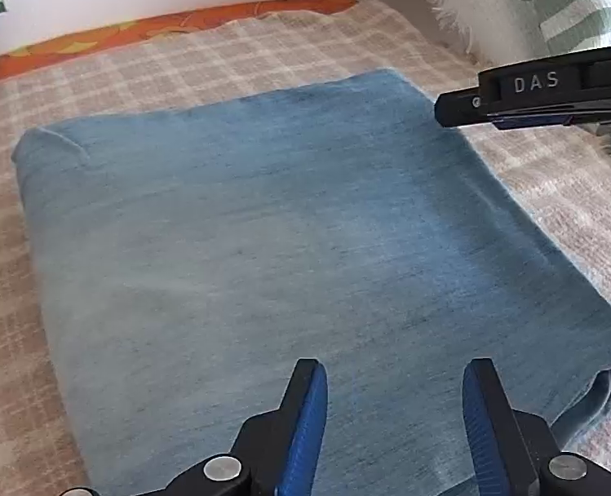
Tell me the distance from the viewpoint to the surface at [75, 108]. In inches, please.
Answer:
About 14.9 in.
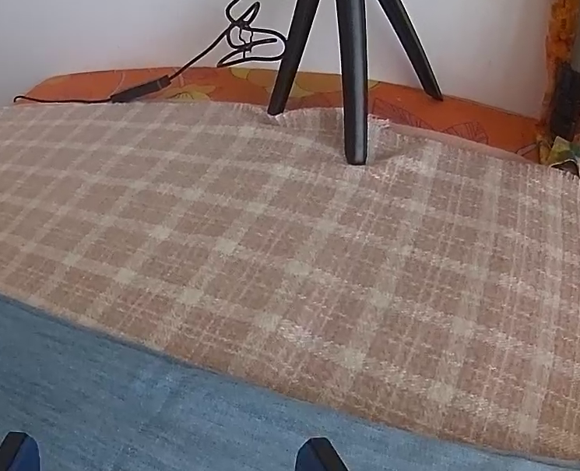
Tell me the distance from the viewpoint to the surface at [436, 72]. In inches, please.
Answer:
About 15.9 in.
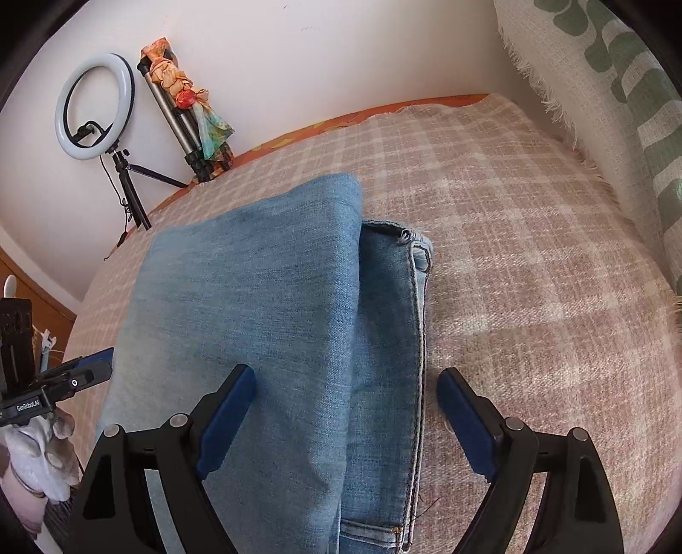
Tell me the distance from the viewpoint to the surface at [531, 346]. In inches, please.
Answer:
About 4.3 in.
